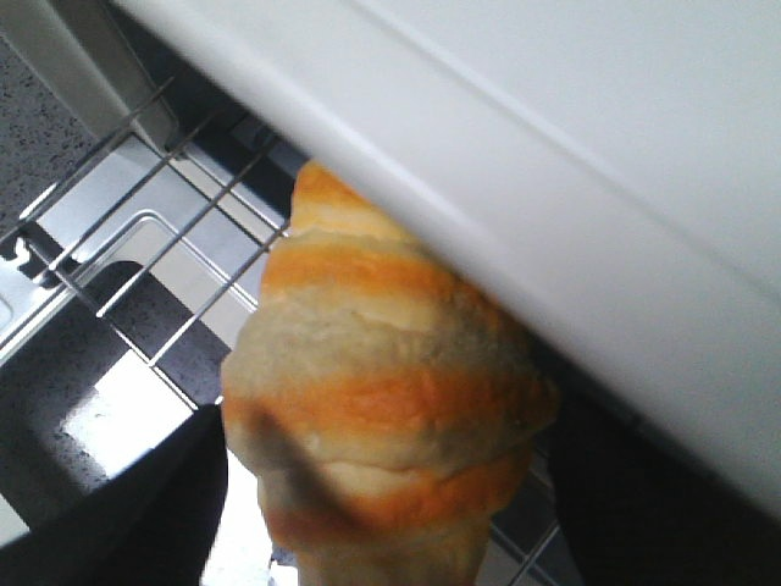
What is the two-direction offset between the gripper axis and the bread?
0.2 cm left; 0.8 cm up
